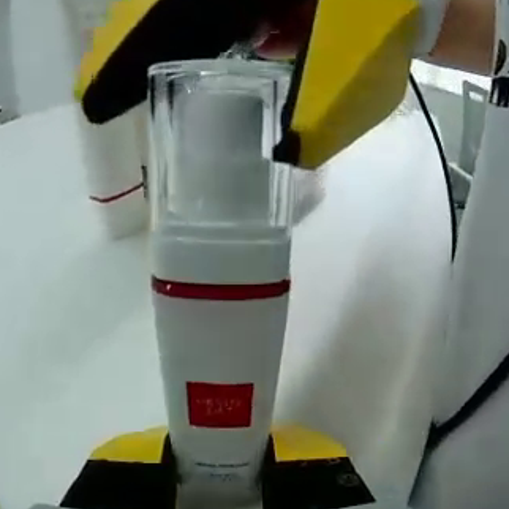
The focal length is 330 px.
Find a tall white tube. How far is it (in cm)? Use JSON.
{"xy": [220, 192], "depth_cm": 6.1}
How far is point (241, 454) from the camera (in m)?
0.09
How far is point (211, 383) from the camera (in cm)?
7.6
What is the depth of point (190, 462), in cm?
9.2
